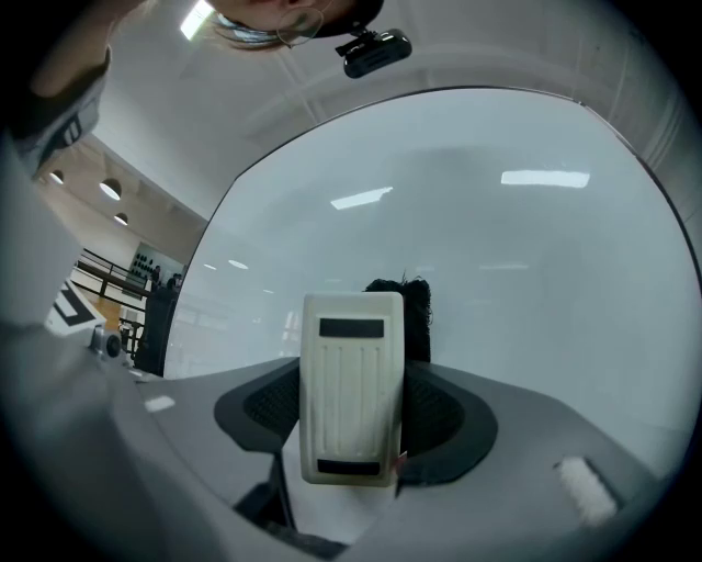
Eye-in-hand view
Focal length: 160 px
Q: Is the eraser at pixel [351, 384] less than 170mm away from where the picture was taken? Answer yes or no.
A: Yes.
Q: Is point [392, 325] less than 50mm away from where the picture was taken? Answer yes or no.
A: No.
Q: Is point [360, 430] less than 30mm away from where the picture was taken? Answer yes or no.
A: No.
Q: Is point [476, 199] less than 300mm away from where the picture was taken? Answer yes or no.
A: Yes.
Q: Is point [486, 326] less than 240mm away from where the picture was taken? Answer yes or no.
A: Yes.
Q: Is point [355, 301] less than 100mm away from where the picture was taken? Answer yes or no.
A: Yes.
